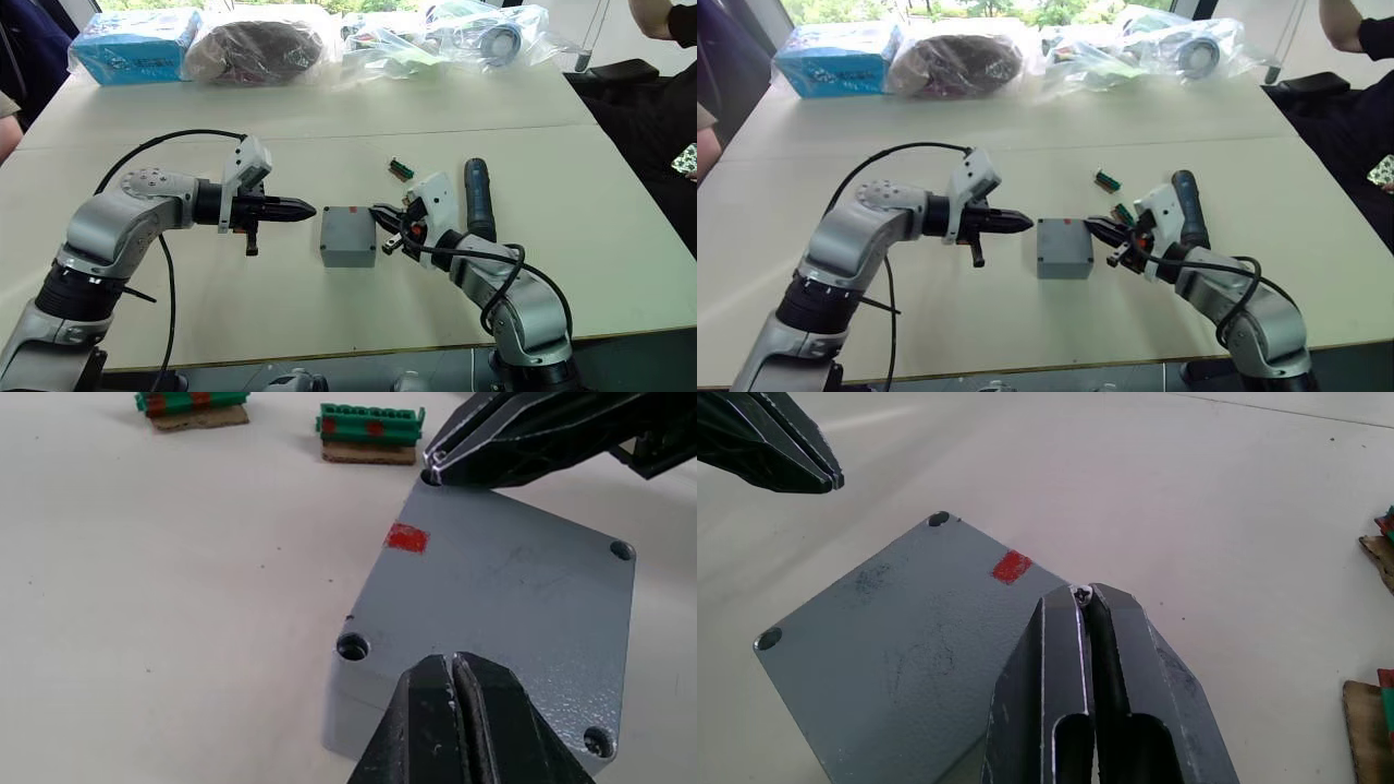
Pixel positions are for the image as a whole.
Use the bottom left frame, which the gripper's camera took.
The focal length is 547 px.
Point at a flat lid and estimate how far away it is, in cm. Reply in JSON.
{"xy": [509, 616], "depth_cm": 14.5}
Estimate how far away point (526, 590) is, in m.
0.151
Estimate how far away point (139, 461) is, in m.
0.228
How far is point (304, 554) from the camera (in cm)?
21.8
